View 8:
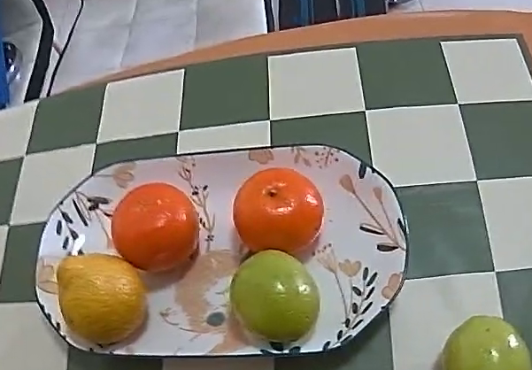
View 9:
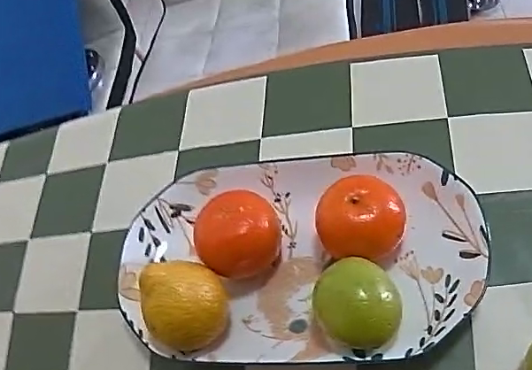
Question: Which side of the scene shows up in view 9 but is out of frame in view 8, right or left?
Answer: Left

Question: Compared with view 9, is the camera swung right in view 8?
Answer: Yes

